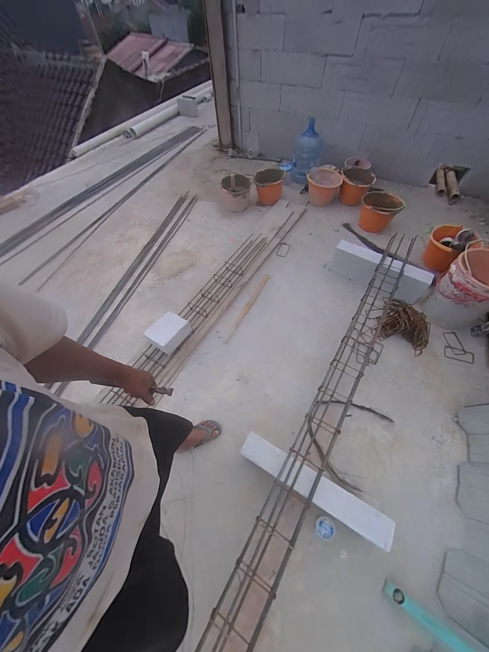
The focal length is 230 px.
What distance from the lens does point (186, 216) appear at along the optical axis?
101.91 inches

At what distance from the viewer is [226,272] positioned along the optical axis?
1.841 m

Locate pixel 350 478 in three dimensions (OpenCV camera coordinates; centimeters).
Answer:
(51.9, 74.7, 113.2)

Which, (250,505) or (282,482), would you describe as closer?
(282,482)

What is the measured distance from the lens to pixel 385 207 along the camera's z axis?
200.6 centimetres

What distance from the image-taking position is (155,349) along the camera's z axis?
1480 mm

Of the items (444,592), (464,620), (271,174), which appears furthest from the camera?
(271,174)

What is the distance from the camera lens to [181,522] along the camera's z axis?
3.506 ft

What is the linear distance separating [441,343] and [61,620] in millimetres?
2017

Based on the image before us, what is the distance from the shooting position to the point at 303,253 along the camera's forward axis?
2092 millimetres

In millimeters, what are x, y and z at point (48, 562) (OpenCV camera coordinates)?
(-176, 213, 208)

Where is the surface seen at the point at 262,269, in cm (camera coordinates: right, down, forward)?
(15.1, -47.6, 194.2)

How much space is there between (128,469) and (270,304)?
1568mm

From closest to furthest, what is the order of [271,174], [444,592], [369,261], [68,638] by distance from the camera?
[68,638] < [444,592] < [369,261] < [271,174]

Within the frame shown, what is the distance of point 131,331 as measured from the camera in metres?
1.739

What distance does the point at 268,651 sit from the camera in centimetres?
89.8

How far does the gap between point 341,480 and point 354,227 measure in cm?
214.9

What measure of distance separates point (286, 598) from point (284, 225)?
246.0 centimetres

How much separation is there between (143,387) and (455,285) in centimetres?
191.9

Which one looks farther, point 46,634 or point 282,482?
point 282,482

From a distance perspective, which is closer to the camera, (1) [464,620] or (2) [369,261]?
(1) [464,620]

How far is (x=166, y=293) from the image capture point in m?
1.907

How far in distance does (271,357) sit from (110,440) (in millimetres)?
1277
